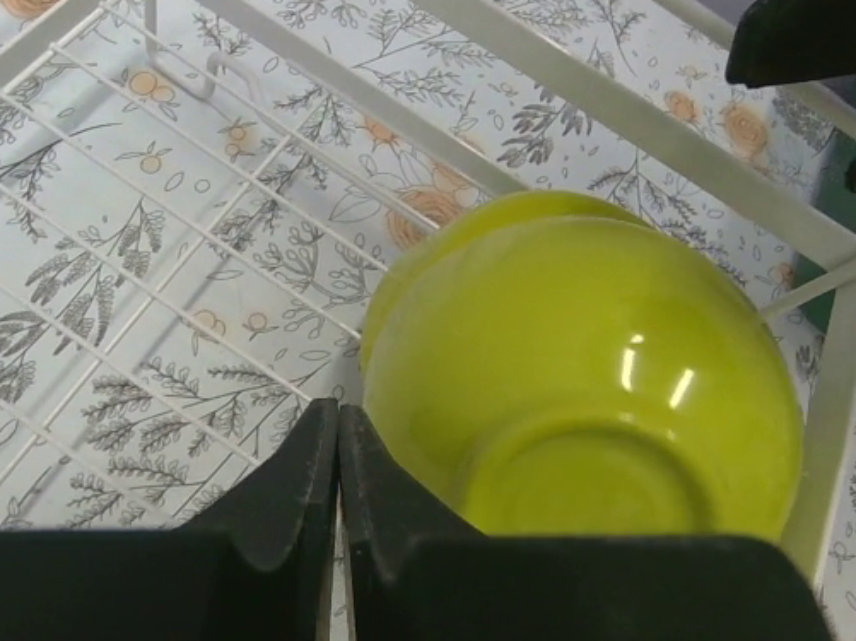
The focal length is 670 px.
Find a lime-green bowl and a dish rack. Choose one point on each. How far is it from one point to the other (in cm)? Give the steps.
Lime-green bowl: at (574, 380), depth ≈ 13.3 cm
Dish rack: at (245, 219), depth ≈ 27.5 cm
Gap in the image plane ≈ 10.3 cm
Depth gap = 27.5 - 13.3 = 14.2 cm
Total distance = √(gap in the image plane² + depth gap²) = √(10.3² + 14.2²) = 17.5 cm
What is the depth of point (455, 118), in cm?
32.0
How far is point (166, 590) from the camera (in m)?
0.032
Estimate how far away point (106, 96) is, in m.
0.284
